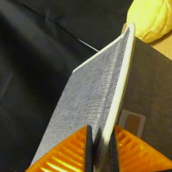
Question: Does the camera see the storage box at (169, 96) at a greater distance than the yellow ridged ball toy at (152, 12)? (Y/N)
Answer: N.

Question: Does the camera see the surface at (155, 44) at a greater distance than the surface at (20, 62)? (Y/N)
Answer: N.

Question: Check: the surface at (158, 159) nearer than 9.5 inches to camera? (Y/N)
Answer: Y.

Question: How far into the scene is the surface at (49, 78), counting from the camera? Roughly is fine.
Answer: 38 inches.

